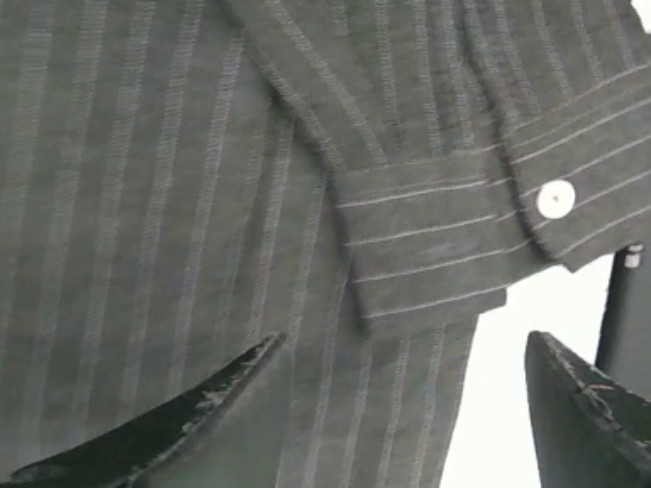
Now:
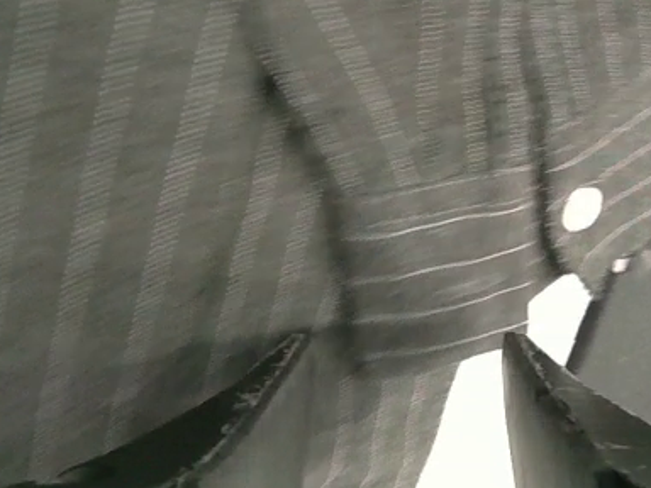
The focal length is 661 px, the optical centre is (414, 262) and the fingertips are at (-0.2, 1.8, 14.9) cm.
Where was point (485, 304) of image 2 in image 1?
[462, 266]
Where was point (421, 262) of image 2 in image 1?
[401, 226]
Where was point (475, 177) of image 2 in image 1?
[436, 158]
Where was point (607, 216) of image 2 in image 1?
[590, 209]
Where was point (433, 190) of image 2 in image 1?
[402, 167]
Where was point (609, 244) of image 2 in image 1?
[597, 236]
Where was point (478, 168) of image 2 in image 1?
[438, 152]
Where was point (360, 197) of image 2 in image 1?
[344, 172]
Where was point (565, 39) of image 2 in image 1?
[509, 58]
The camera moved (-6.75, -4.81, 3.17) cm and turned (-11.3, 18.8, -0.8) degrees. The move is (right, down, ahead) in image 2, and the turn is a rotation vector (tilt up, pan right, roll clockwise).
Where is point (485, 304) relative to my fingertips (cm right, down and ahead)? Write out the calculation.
In image 1: (462, 266)
Lens distortion: small
With the camera's turn undone = (462, 266) rotated by (11.3, -18.8, 0.8) degrees = (240, 130)
Disparity in x = 240 - 485 = -245 px
Pixels from centre = 240 - 414 = -174 px
Depth = (focal length · move right - pixels from centre · move ahead) / disparity = (661 · (-6.75) - (-174) · 3.17) / (-245) = (-4461.75 - (-551.58)) / (-245) = -3910.17 / (-245) = 16.0 cm
Right of the camera = (x - centre x) · depth / focal length = (485 - 414) · 16.0 / 661 = 1.7 cm
Down from the camera = (y - centre y) · depth / focal length = (304 - 262) · 16.0 / 661 = 1.0 cm
From the fingertips = (right, down, depth) - fingertips = (1.7, 1.0, 16.0) - (-0.2, 1.8, 14.9) = (1.9, -0.8, 1.1) cm
Between the fingers? maybe
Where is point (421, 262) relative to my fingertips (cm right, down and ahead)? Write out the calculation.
In image 1: (401, 226)
Lens distortion: small
With the camera's turn undone = (401, 226) rotated by (11.3, -18.8, 0.8) degrees = (171, 82)
Disparity in x = 171 - 421 = -250 px
Pixels from centre = 171 - 414 = -243 px
Depth = (focal length · move right - pixels from centre · move ahead) / disparity = (661 · (-6.75) - (-243) · 3.17) / (-250) = (-4461.75 - (-770.31)) / (-250) = -3691.44 / (-250) = 14.8 cm
Right of the camera = (x - centre x) · depth / focal length = (421 - 414) · 14.8 / 661 = 0.2 cm
Down from the camera = (y - centre y) · depth / focal length = (262 - 262) · 14.8 / 661 = 0.0 cm
From the fingertips = (right, down, depth) - fingertips = (0.2, 0.0, 14.8) - (-0.2, 1.8, 14.9) = (0.4, -1.8, -0.1) cm
Between the fingers? maybe
